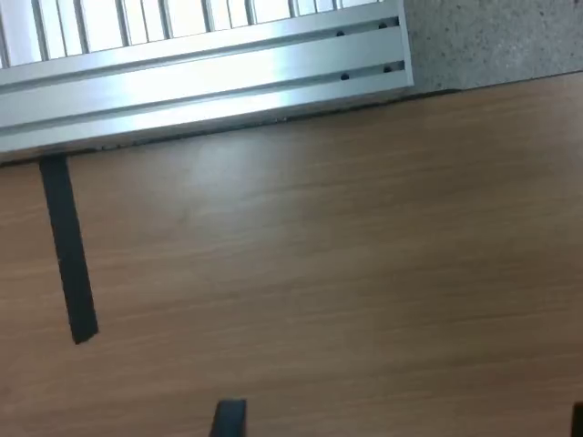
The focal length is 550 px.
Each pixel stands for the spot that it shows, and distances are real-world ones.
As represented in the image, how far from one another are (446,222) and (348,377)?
0.498 ft

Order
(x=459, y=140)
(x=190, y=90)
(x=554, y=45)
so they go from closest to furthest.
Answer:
(x=190, y=90) < (x=459, y=140) < (x=554, y=45)

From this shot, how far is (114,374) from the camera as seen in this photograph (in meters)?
0.477

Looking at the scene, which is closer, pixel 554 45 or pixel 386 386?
pixel 386 386

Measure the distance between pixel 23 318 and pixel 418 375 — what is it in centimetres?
33.6

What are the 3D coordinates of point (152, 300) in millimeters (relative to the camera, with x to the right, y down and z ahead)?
(-116, 68, 471)

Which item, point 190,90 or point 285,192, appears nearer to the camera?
point 190,90

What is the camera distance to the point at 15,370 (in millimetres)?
482

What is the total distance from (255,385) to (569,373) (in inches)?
10.10

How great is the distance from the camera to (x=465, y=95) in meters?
0.445

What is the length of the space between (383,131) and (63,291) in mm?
300

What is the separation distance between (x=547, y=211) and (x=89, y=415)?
41.5cm

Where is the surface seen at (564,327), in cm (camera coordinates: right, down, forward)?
(22.1, 8.6, 45.4)

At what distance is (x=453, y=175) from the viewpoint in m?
0.450

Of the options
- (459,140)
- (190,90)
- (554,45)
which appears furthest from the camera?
(554,45)

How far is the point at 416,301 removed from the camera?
459 millimetres

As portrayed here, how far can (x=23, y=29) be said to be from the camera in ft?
1.331

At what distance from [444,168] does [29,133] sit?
0.315 m

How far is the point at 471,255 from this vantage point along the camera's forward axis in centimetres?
45.4

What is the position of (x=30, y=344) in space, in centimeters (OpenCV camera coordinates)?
(-22.2, 10.6, 48.0)

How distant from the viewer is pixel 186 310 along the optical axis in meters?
0.470

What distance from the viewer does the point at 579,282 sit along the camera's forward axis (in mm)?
451

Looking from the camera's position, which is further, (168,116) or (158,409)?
(158,409)
